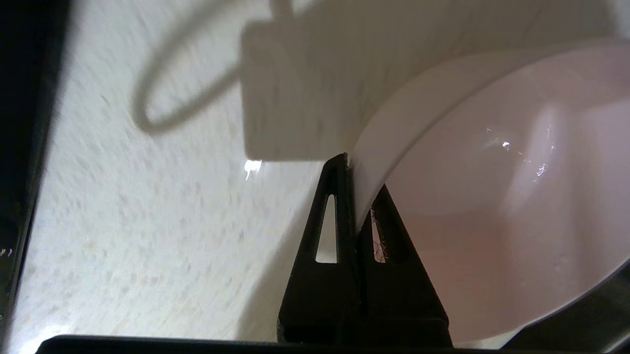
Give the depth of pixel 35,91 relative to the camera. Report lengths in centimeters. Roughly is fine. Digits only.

15

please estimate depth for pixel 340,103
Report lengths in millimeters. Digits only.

167

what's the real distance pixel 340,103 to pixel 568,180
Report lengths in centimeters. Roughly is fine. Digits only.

12

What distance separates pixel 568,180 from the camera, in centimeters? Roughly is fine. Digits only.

15

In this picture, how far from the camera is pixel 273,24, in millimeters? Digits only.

150

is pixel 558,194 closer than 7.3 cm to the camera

no

